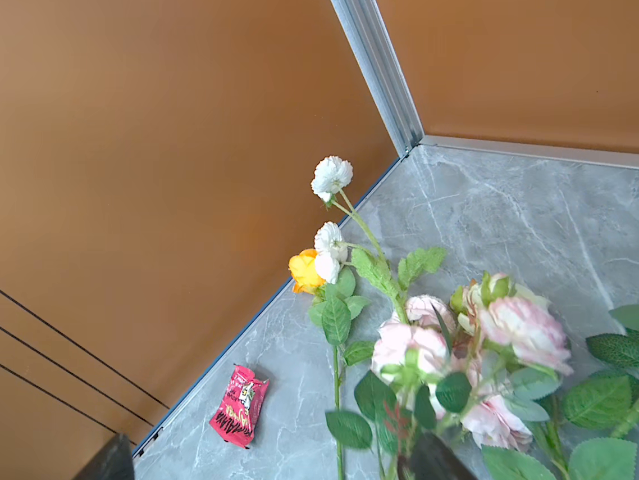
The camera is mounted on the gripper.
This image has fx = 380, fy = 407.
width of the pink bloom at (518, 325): 4.5 cm
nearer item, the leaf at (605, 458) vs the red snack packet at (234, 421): the leaf
